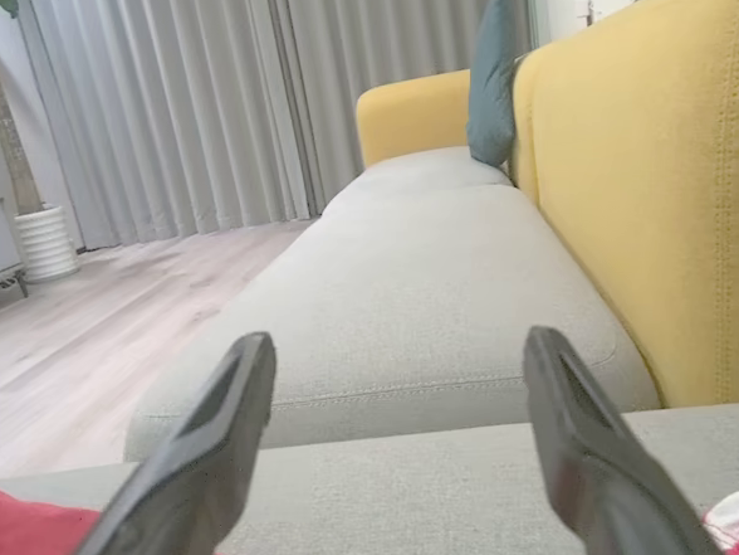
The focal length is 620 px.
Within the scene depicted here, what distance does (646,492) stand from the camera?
73 mm

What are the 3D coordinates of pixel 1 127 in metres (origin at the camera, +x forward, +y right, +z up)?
(3.376, -1.968, 0.799)

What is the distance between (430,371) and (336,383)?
0.319 feet

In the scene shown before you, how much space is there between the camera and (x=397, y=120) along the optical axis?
2.952 metres

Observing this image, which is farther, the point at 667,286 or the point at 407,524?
the point at 667,286

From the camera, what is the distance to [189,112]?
3.937 m

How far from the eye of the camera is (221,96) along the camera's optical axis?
12.734 ft

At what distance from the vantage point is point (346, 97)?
3.810m

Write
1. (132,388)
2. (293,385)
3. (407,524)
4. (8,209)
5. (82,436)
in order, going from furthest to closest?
(8,209) → (132,388) → (82,436) → (293,385) → (407,524)

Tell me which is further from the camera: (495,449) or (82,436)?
(82,436)

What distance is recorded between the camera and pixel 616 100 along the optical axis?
2.273 feet

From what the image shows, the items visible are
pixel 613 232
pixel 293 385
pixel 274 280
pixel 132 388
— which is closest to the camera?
pixel 293 385

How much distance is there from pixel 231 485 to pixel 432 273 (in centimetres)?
77.0

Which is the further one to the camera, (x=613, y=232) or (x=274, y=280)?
(x=274, y=280)

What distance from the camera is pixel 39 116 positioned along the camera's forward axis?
3962 mm

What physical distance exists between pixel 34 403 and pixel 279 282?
1.109 meters

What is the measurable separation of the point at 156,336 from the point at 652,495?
84.82 inches

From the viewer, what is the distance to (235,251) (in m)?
3.285

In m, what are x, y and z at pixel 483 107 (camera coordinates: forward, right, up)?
(1.823, 0.332, 0.497)

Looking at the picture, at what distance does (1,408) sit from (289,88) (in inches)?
104.33

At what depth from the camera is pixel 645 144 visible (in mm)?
593

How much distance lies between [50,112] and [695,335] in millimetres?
4365

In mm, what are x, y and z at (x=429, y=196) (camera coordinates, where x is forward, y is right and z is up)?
(1529, 146, 198)
